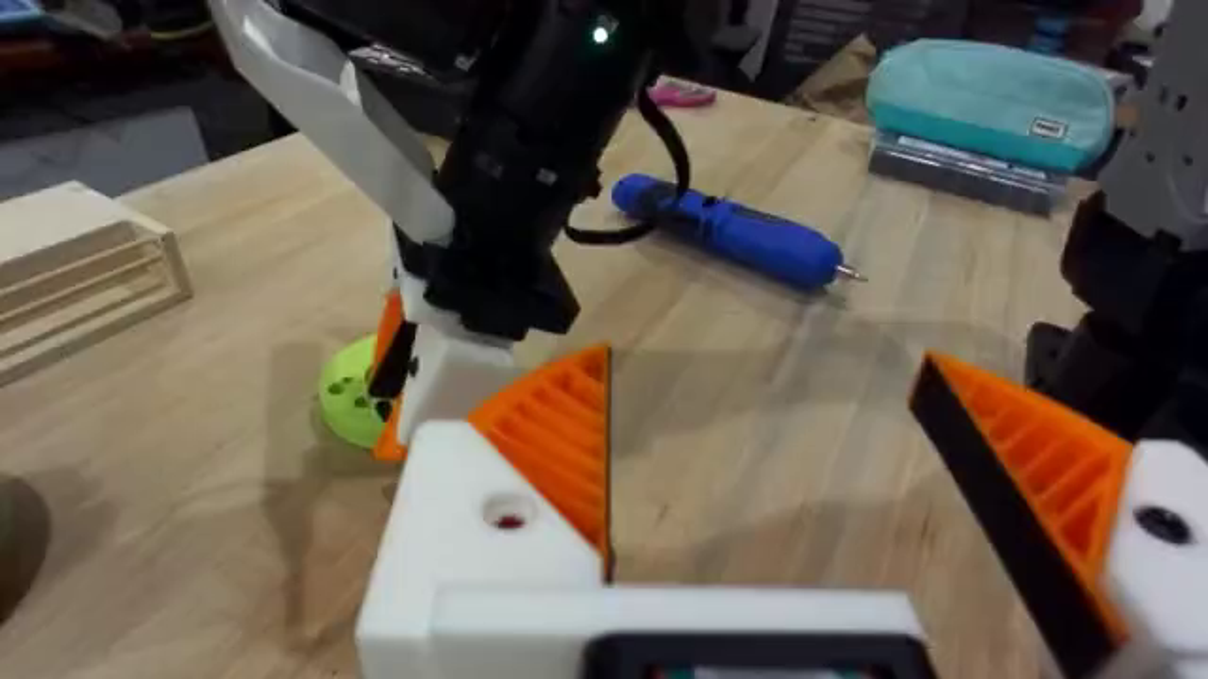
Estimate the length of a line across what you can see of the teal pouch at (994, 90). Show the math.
Physical size ≈ 12.2 cm
Edges: (980, 152), (1005, 47)
Size in the image = √((1005 - 980)² + (152 - 47)²) = 108 px
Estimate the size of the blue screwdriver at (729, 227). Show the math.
Physical size ≈ 22.1 cm
Edges: (618, 181), (858, 281)
Size in the image = √((858 - 618)² + (281 - 181)²) = 260 px
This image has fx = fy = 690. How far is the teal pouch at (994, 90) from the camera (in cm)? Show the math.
Distance from the camera = focal length · physical size / size in the image = 690 · 12.2 / 108 = 77.9 cm
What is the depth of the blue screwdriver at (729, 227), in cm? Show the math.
Distance from the camera = focal length · physical size / size in the image = 690 · 22.1 / 260 = 58.7 cm
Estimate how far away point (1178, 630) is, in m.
0.093
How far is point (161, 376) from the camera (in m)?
0.410
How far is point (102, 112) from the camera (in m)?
1.311
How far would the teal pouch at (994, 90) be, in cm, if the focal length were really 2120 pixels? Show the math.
Distance from the camera = focal length · physical size / size in the image = 2120 · 12.2 / 108 = 239.5 cm
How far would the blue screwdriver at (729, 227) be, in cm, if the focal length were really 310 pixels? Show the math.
Distance from the camera = focal length · physical size / size in the image = 310 · 22.1 / 260 = 26.4 cm
